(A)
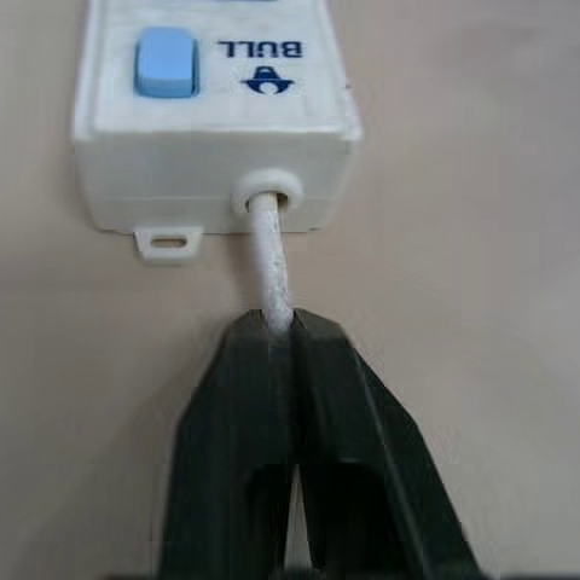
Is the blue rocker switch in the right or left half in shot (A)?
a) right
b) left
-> b) left
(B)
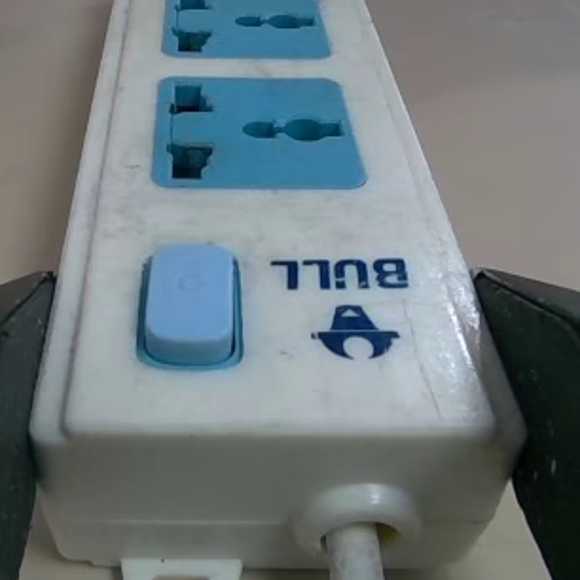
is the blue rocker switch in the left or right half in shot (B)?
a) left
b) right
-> a) left
